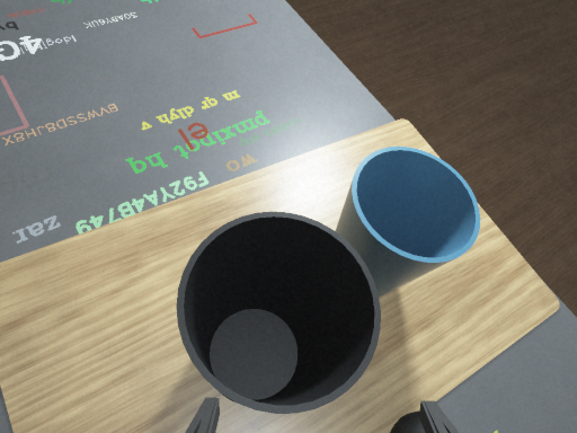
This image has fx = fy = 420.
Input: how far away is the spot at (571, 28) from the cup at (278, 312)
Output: About 104.3 in
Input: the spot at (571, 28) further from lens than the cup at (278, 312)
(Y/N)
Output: Y
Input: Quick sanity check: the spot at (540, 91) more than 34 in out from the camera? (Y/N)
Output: Y
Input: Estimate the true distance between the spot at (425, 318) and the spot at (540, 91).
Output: About 77.7 in
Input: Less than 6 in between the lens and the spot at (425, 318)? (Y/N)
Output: N
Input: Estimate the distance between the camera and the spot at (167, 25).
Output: About 16.6 in
